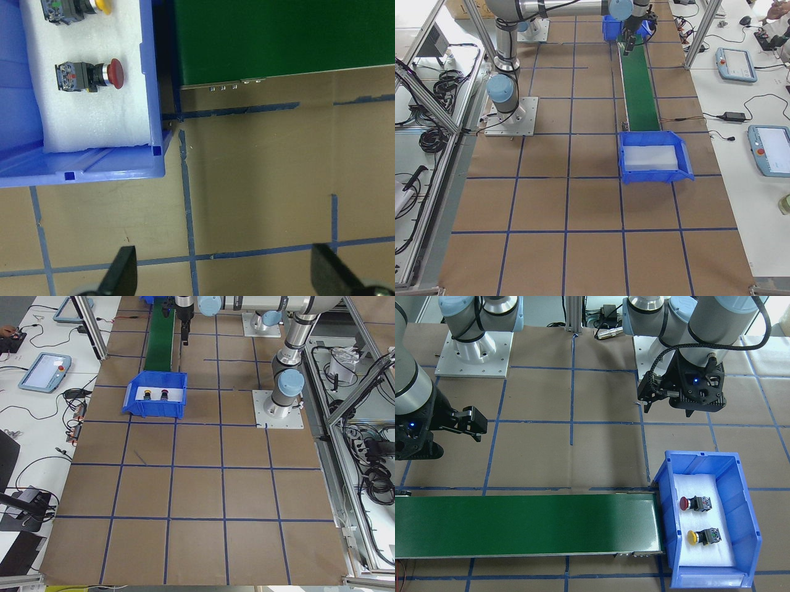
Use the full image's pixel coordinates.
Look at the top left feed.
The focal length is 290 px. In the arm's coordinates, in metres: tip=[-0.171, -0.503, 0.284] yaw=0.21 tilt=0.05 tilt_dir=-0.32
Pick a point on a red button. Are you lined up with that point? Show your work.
Red button: pixel (114, 73)
Where the gripper would land: (200, 160)
Error right in the picture ≈ -0.109 m
Error up in the picture ≈ 0.127 m
Picture right, in the arm's axes = (cos(yaw), sin(yaw)) = (cos(0.21), sin(0.21)) = (0.978, 0.208)
Picture up, in the arm's axes = (-sin(yaw), cos(yaw)) = (-0.208, 0.978)
Move = error right × picture right + error up × picture up = -0.109 × (0.978, 0.208) + 0.127 × (-0.208, 0.978) = (-0.133, 0.102) m
New position = tip + move = (-0.171, -0.503) + (-0.133, 0.102) = (-0.304, -0.401) m
Distance to move = √((-0.133)² + 0.102²) = 0.168 m
Lined up (within 0.02 m)? 0.168 ≥ 0.02, so no
